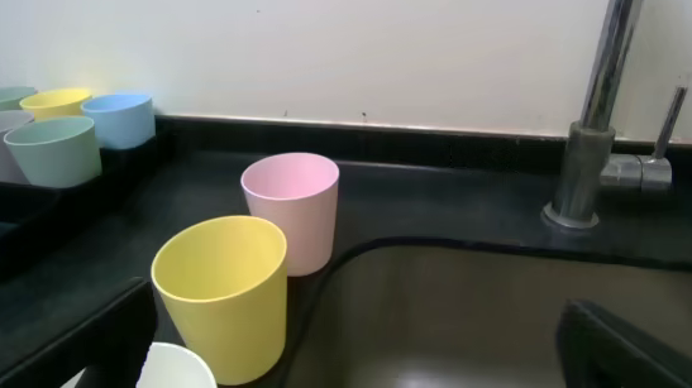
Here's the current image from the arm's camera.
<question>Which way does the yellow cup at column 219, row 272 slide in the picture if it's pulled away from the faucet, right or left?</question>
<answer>left</answer>
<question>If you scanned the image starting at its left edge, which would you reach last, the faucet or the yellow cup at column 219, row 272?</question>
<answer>the faucet</answer>
